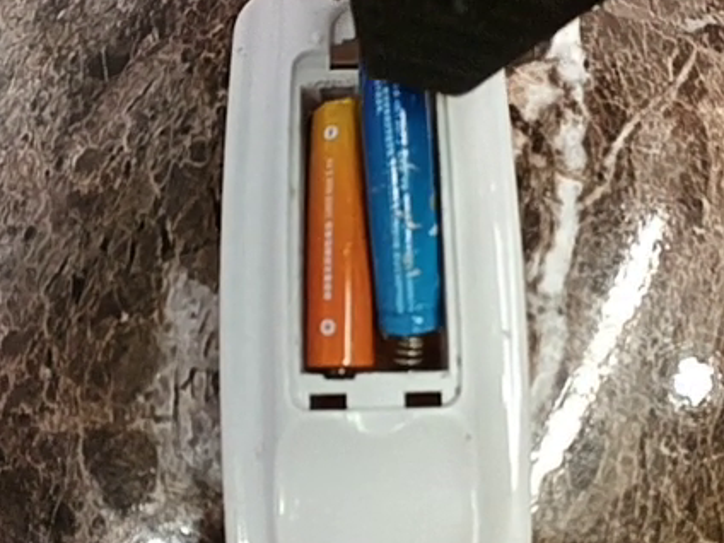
Depth estimate for the orange battery at x=337, y=239, please. -> 88 mm
The spot at pixel x=234, y=132 and the remote control at x=366, y=538: distance? -> 67 mm
how far away is the remote control at x=366, y=538 from the camera in this shot -> 78 mm
What is the distance between the camera and the blue battery at x=403, y=214? -> 86 mm
The spot at pixel x=272, y=519 — depth? -> 80 mm
Estimate the true distance between the spot at pixel x=407, y=128 and the blue battery at x=403, y=214. -> 13 mm
Based on this photo, what's the distance between the spot at pixel x=426, y=356 and the orange battery at x=337, y=239? -> 22 mm
